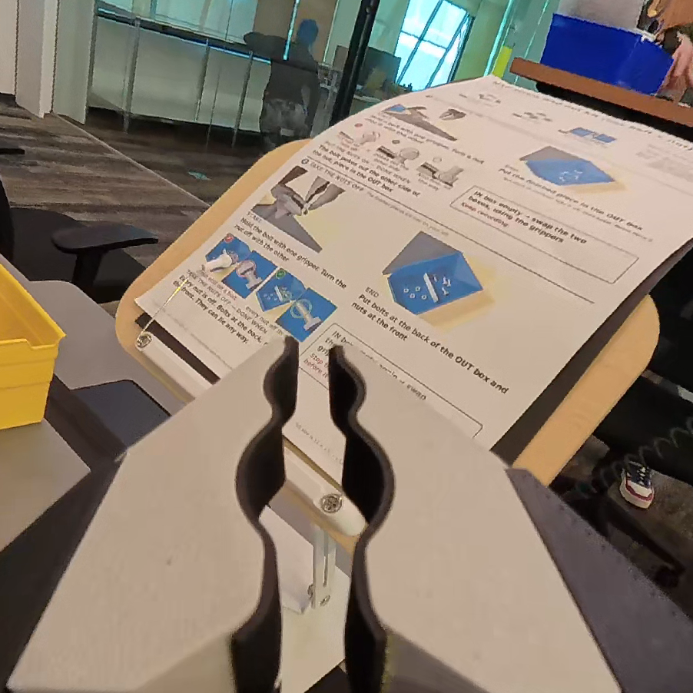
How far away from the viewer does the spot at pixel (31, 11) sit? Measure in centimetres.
480.6 cm

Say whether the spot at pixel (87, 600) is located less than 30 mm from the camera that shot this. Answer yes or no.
no

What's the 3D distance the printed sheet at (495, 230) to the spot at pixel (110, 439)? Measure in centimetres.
41.5 cm

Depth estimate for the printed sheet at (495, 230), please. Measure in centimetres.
43.1 cm

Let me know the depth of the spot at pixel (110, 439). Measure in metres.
0.602 m

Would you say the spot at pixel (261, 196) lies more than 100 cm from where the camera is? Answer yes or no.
no

